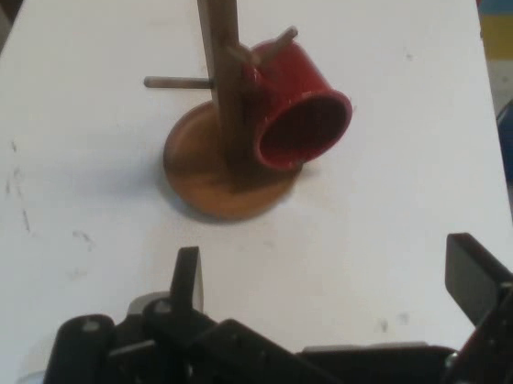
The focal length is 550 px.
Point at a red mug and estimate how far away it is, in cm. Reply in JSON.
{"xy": [299, 115], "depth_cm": 56.6}
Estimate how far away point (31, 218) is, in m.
0.581
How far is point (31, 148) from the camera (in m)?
0.626
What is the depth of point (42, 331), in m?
0.521
